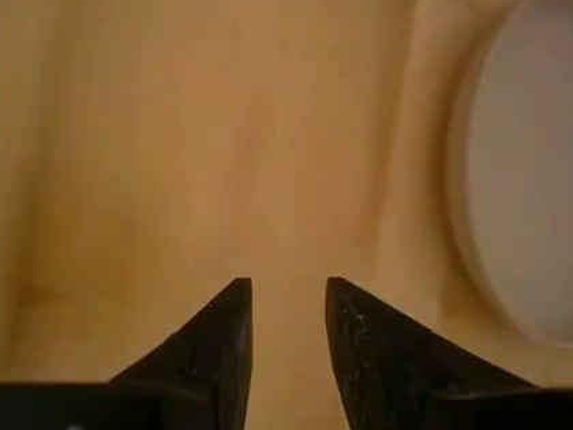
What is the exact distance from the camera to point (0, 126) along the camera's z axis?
0.12 m

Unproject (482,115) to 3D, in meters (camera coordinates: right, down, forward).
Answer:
(0.099, -0.051, 0.233)

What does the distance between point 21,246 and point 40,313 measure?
0.070 feet

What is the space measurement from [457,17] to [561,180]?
12.0cm

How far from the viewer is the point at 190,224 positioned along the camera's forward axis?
6.07 inches

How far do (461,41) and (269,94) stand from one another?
11.4 cm

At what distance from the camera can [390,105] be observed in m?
0.20

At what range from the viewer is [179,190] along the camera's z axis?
0.498 ft

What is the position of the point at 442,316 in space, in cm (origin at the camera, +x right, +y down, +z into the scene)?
(7.6, 5.0, 22.2)

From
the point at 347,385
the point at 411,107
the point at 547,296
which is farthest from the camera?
the point at 547,296

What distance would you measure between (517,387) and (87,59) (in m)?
0.14

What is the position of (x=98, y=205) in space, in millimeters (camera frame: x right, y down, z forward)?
(-61, -3, 138)

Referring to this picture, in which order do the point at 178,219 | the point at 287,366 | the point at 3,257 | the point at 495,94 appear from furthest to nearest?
1. the point at 495,94
2. the point at 287,366
3. the point at 178,219
4. the point at 3,257

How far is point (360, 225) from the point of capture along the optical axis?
194 millimetres

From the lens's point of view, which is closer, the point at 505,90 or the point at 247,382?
the point at 247,382

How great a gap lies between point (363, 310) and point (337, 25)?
13.9cm

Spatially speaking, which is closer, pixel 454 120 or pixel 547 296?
pixel 454 120

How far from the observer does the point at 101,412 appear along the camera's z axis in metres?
0.03

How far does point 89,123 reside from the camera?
13.6 centimetres

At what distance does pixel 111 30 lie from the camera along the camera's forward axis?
0.14 meters

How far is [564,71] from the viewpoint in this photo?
0.27 m

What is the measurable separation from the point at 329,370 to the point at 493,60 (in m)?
0.18

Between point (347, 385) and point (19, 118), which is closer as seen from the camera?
point (347, 385)
